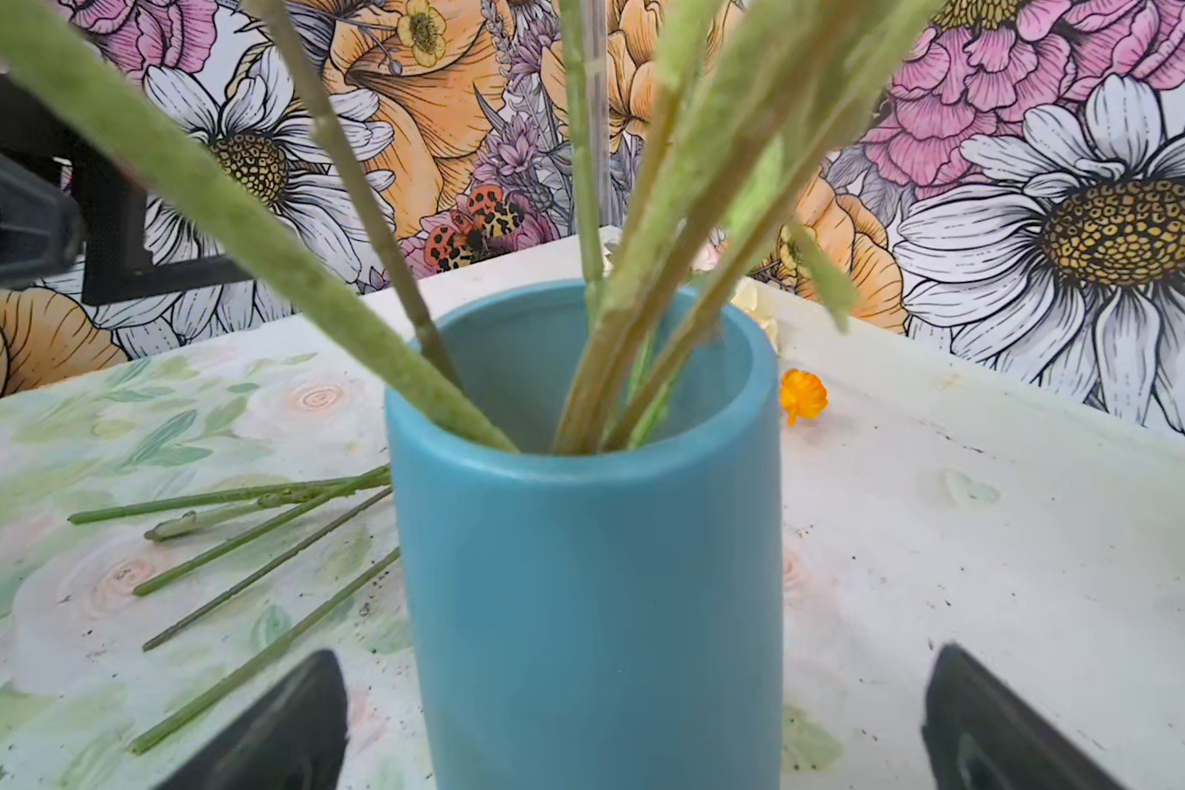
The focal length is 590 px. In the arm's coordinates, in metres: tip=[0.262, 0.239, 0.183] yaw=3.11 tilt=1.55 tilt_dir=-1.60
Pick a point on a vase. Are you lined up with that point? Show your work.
Vase: pixel (592, 561)
Where the gripper would land if lowered straight down: (627, 682)
Offset right in the picture ≈ -0.005 m
Offset up in the picture ≈ 0.000 m
Picture right, in the arm's axes = (cos(yaw), sin(yaw)) = (cos(3.11), sin(3.11)) = (-1.000, 0.032)
Picture up, in the arm's axes = (-sin(yaw), cos(yaw)) = (-0.032, -1.000)
Move = offset right · picture right + offset up · picture up = -0.005 · (-1.000, 0.032) + 0.000 · (-0.032, -1.000) = (0.005, 0.000) m
New position = tip + move = (0.262, 0.239) + (0.005, 0.000) = (0.267, 0.239) m
Length of the move = √(0.005² + 0.000²) = 0.005 m
Lined up (within 0.02 m)? 0.005 < 0.02, so yes
